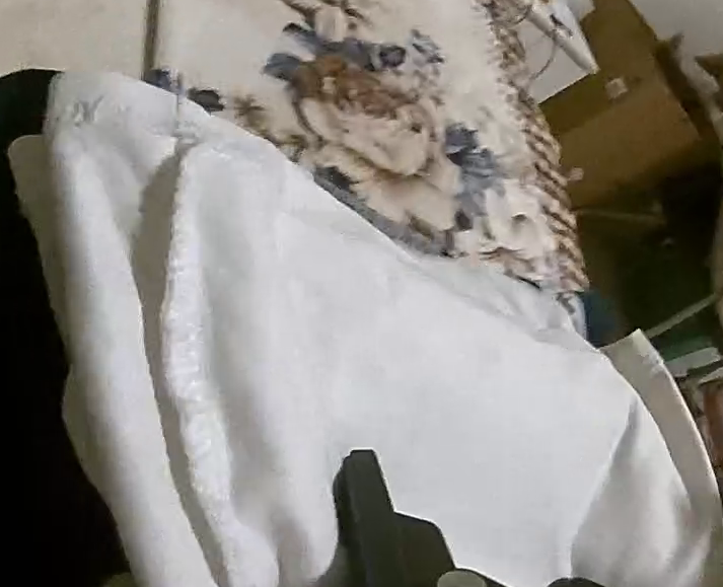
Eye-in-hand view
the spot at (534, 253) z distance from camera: 659 mm
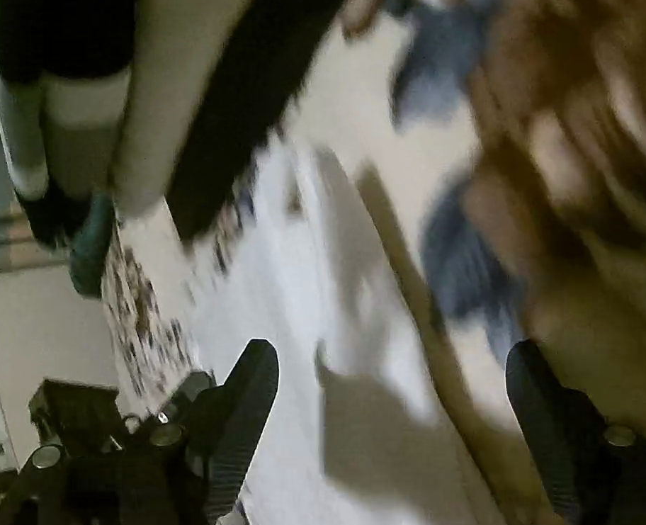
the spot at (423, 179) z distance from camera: 176 mm
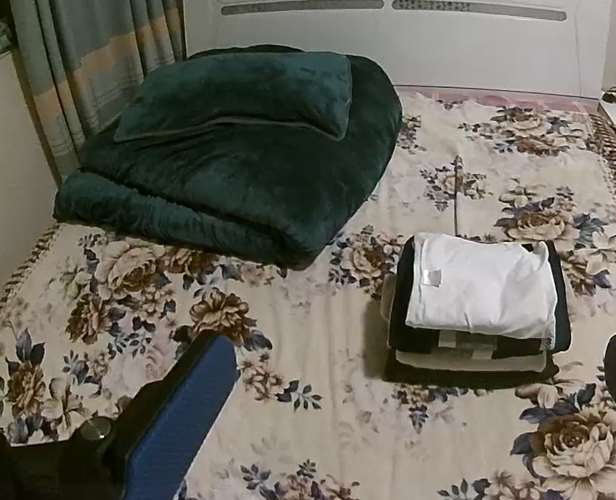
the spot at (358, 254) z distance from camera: 1023 mm
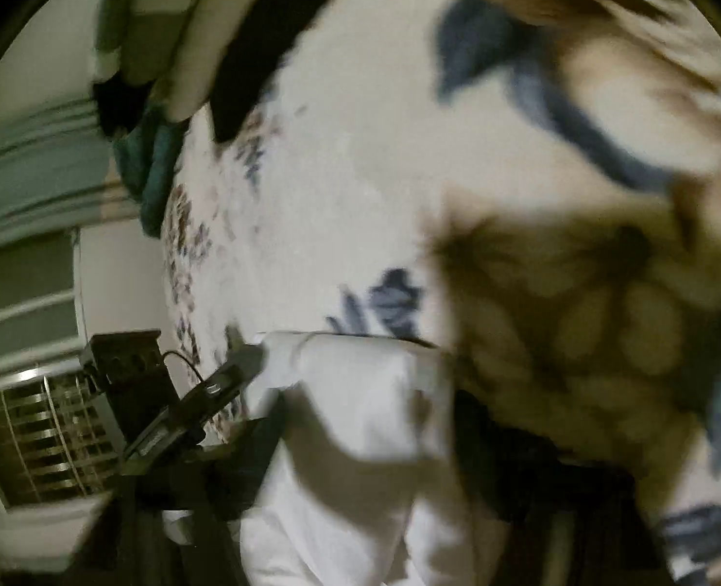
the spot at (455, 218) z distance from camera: 102 mm
